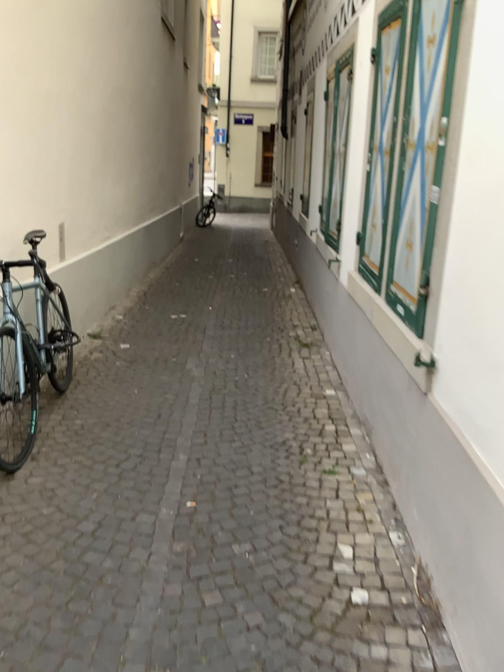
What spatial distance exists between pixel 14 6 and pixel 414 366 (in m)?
3.02

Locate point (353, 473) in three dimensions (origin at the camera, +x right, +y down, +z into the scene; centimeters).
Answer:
(50, 68, 309)

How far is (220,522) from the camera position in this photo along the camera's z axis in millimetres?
2683

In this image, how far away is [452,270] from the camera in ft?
7.18

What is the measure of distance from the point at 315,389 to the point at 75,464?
1.84 m

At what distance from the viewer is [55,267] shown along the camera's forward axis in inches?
183

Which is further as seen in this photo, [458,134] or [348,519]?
[348,519]

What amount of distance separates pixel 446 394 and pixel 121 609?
53.0 inches

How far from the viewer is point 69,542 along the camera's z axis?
2461 millimetres

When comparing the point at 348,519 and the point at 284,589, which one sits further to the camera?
the point at 348,519

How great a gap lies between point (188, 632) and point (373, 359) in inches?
70.4

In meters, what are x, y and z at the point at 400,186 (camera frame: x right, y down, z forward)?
(0.71, -0.72, 2.99)

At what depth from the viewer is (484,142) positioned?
192 centimetres

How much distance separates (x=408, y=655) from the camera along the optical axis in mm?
1953

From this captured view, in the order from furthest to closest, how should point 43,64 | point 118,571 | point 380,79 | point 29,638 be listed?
point 43,64
point 380,79
point 118,571
point 29,638

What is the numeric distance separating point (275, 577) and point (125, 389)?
2150 millimetres

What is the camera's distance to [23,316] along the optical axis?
3525mm

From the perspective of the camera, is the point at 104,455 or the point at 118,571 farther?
the point at 104,455

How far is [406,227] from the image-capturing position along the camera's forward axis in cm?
285

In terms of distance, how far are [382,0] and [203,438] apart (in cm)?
261

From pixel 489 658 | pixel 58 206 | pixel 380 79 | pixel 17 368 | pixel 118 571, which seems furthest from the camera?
pixel 58 206

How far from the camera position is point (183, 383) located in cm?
440

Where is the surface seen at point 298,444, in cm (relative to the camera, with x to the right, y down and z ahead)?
(26, 60, 345)
